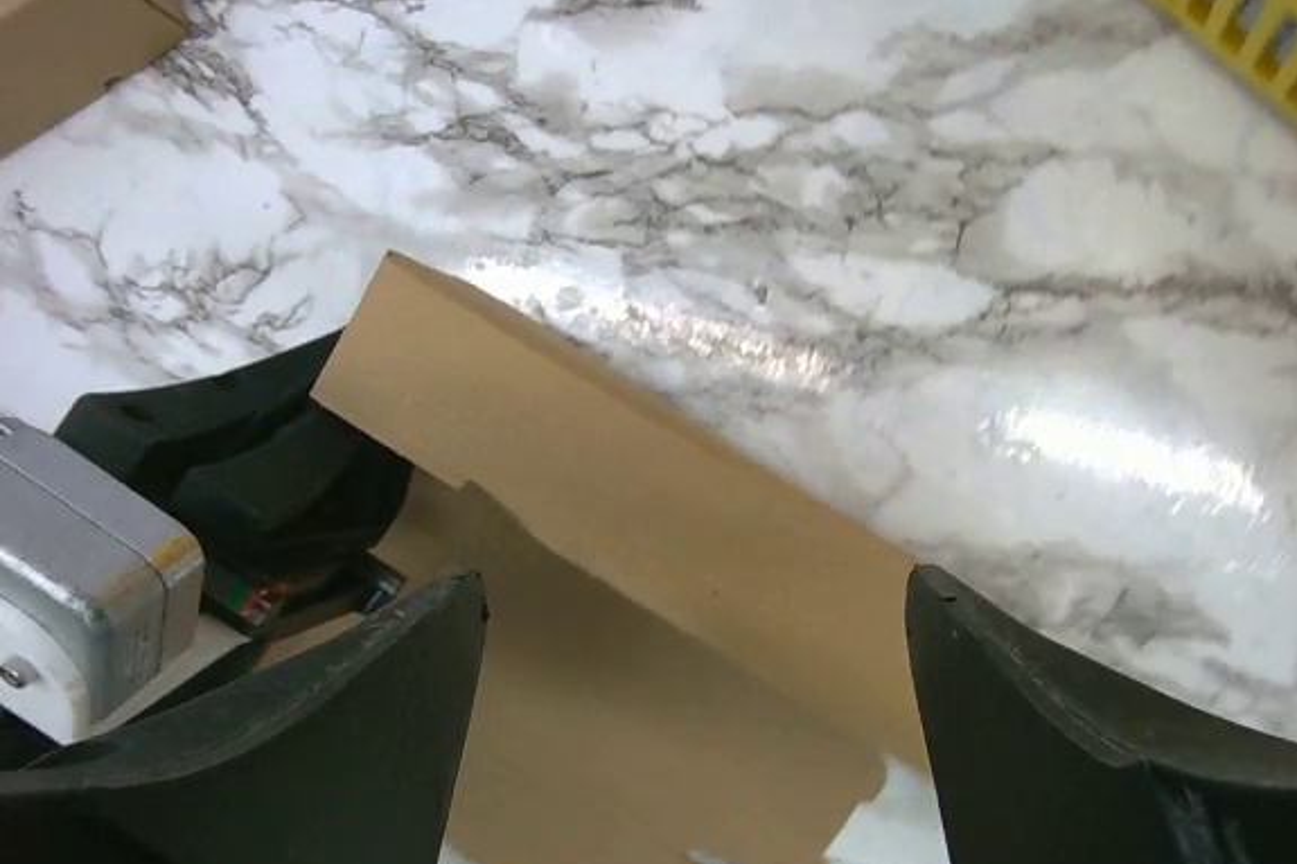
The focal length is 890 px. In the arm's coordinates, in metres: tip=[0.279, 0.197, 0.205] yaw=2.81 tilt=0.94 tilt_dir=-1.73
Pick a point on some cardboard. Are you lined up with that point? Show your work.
Cardboard: pixel (93, 14)
Where the gripper would land, going straight down: (783, 556)
Offset right in the image: about -0.300 m
Offset up in the image: about 0.223 m
Image right, in the arm's axes = (cos(yaw), sin(yaw)) = (cos(2.81), sin(2.81)) = (-0.946, 0.326)
Image up, in the arm's axes = (-sin(yaw), cos(yaw)) = (-0.326, -0.946)
Move = offset right * image right + offset up * image up = -0.300 * (-0.946, 0.326) + 0.223 * (-0.326, -0.946) = (0.211, -0.309) m
Goal = tip + move = (0.279, 0.197) + (0.211, -0.309) = (0.490, -0.112) m
Length of the move = sqrt(0.211^2 + (-0.309)^2) = 0.374 m
Lined up (within 0.02 m)? 0.374 >= 0.02, so no
